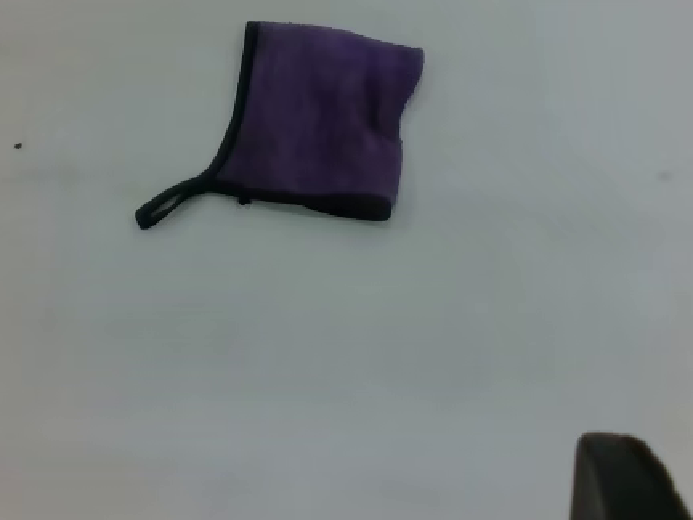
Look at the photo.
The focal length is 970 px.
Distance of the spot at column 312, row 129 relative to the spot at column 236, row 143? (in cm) 4.5 cm.
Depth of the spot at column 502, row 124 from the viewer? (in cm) 59.5 cm.
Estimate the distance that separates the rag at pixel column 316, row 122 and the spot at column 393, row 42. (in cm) 9.0 cm.
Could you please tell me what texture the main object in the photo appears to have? It looks soft and slightly fuzzy.
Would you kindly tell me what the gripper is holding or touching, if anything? The gripper doesn't appear to be holding or touching anything.
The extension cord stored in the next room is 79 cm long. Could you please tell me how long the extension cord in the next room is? 79 cm
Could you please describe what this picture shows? A folded purple cloth with black edging and a small loop lies on a plain whitish surface, with a dark gripper part visible in the lower right corner.
